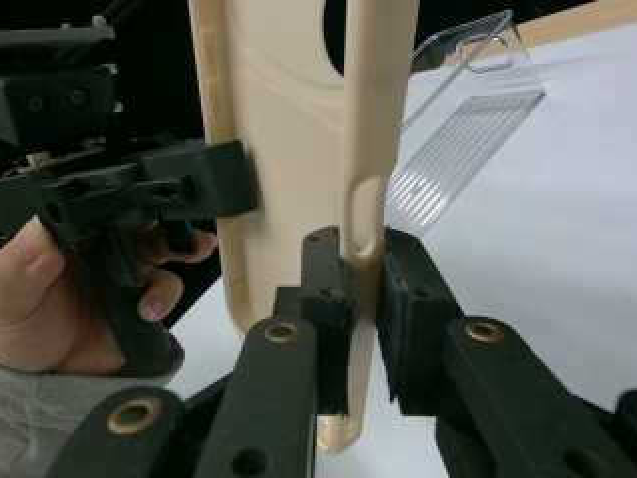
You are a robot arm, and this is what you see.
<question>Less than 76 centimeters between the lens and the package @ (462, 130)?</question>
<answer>Yep</answer>
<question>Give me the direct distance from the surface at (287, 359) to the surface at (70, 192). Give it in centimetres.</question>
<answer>Approx. 14.7 centimeters</answer>
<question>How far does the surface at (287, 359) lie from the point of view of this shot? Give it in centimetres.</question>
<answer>Approx. 6.4 centimeters</answer>
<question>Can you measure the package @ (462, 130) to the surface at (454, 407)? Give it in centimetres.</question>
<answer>Approx. 36.2 centimeters</answer>
